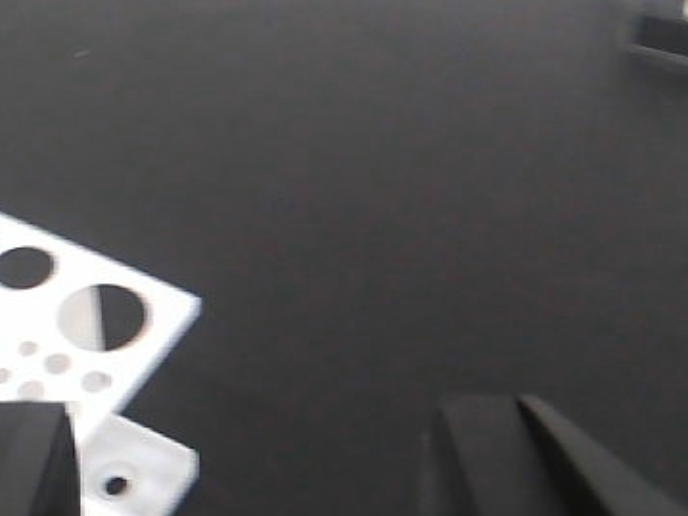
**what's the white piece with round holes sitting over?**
a dark, plain surface

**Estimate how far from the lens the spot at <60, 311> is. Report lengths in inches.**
12.4 in.

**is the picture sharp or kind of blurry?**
it's fairly soft and blurry, with the brightest areas looking washed out.

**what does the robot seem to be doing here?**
it's hard to tell, since the gripper is just over a dark surface and isn't clearly holding anything.

